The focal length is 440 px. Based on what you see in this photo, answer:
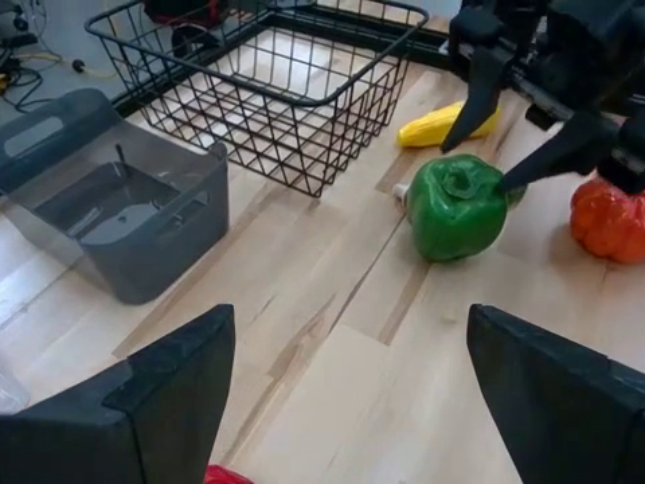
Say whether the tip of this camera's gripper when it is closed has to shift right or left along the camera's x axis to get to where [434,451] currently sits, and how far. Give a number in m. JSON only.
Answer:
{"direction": "right", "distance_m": 0.064}

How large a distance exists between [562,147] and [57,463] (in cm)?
33.7

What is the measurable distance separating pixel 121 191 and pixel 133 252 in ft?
0.53

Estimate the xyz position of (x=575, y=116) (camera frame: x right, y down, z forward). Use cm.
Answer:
(17.4, -8.6, 30.1)

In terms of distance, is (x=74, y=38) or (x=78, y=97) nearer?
(x=78, y=97)

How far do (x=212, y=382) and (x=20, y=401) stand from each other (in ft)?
0.92

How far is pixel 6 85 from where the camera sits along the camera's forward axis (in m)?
2.19

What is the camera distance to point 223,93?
563 mm

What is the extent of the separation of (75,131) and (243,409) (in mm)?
322

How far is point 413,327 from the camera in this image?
1.107 feet

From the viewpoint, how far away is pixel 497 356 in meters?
0.09

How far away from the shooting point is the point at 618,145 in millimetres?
297

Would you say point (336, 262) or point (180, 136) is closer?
point (336, 262)

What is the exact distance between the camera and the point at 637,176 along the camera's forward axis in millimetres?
301

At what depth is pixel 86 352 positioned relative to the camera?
318 millimetres

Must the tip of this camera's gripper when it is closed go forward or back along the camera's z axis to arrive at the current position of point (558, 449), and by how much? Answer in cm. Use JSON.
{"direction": "back", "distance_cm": 3.6}

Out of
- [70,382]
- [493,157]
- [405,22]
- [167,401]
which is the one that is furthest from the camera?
[405,22]

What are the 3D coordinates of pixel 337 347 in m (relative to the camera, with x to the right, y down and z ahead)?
(0.011, 0.079, 0.326)

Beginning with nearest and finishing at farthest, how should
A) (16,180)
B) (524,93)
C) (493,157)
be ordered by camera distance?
(524,93), (16,180), (493,157)

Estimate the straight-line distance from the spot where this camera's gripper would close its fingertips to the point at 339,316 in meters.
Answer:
0.24

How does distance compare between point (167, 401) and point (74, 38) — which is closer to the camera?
point (167, 401)

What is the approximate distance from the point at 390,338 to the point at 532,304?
0.402 ft

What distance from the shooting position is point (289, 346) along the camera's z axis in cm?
32.5

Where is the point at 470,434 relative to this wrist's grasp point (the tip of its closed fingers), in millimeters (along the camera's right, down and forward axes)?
(89, 106, 174)

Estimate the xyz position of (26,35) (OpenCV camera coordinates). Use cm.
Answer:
(-177.1, -123.2, 254.7)

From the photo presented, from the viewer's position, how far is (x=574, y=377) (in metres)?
0.07

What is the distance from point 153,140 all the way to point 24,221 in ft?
0.44
